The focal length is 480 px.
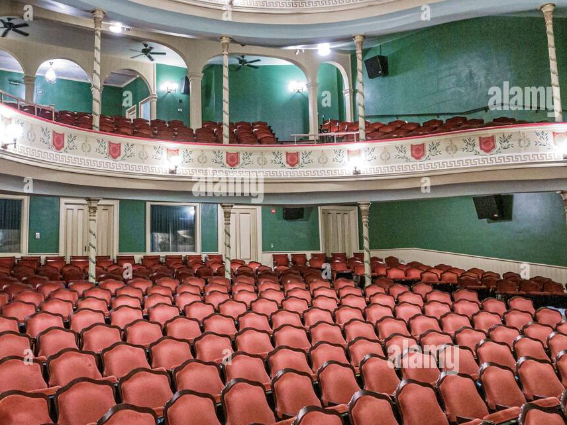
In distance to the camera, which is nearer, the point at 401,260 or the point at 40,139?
the point at 40,139

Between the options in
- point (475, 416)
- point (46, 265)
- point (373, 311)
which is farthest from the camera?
point (46, 265)

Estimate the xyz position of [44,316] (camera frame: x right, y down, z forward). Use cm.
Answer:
(-280, 123, 530)

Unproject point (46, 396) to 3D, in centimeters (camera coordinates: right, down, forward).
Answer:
(-168, 131, 320)

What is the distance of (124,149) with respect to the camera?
929 cm

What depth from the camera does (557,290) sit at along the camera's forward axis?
11222mm

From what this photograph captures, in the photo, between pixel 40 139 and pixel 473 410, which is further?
pixel 40 139

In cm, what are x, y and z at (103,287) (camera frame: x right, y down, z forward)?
(-304, 127, 773)

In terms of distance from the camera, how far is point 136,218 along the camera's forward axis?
14.6 m

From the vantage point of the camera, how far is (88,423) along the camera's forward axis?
10.7 ft

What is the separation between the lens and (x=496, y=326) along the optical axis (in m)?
6.59

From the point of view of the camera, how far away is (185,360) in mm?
4547

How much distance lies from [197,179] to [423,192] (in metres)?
5.03

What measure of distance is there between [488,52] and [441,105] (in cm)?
183

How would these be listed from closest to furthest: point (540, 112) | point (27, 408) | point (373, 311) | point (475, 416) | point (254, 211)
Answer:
point (27, 408) → point (475, 416) → point (373, 311) → point (540, 112) → point (254, 211)

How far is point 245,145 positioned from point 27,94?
6302 millimetres

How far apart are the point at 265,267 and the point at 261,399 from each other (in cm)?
911

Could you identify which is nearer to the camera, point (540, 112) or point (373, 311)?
point (373, 311)

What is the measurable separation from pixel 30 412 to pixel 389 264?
12617 millimetres

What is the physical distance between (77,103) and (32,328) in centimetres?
1165

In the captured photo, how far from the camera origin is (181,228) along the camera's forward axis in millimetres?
15406

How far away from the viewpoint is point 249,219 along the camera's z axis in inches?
646

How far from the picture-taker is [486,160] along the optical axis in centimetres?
1036
